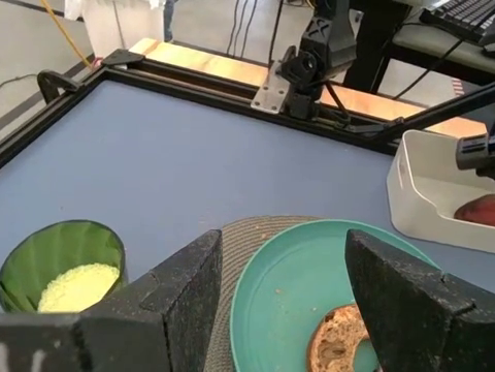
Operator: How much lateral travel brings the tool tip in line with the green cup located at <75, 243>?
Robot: left by 172 millimetres
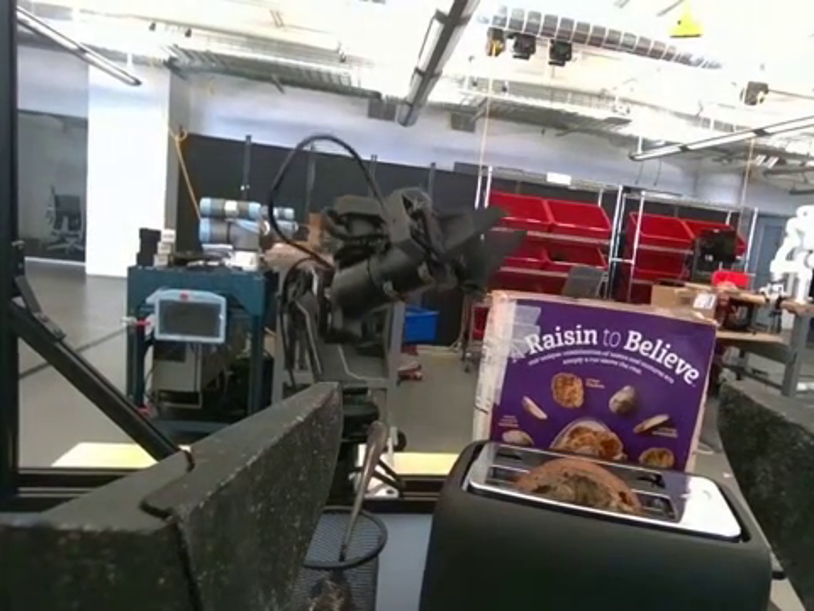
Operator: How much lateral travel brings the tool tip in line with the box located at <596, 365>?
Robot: right by 99 millimetres
